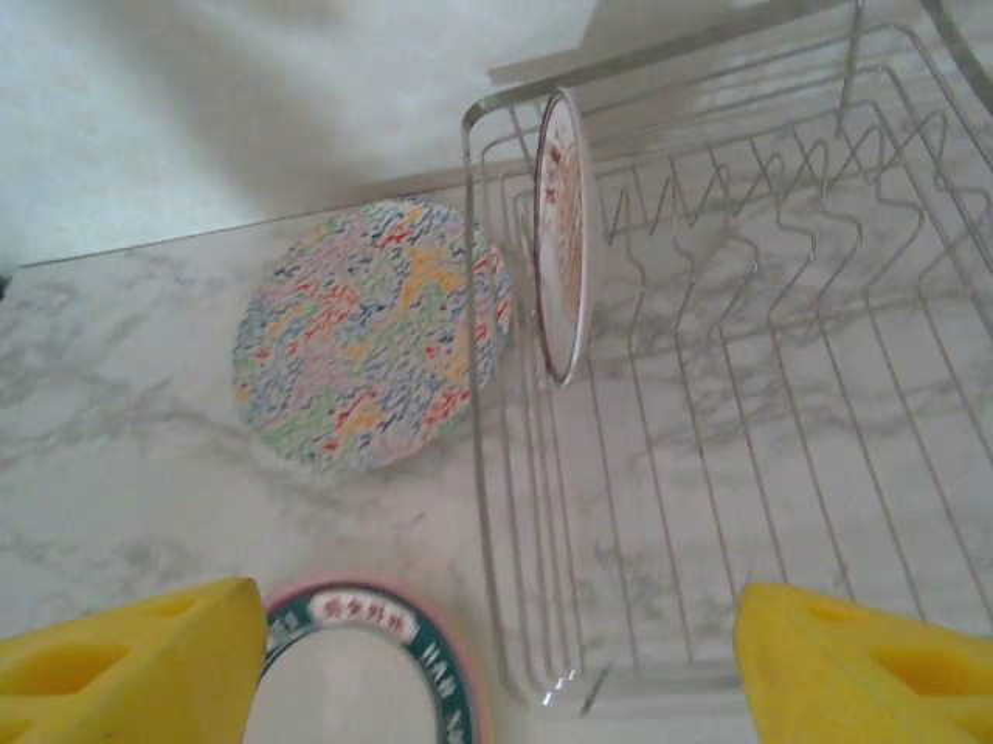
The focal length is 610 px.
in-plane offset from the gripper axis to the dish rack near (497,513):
Left: 0.3 cm; down: 19.4 cm.
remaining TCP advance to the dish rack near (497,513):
28.0 cm.
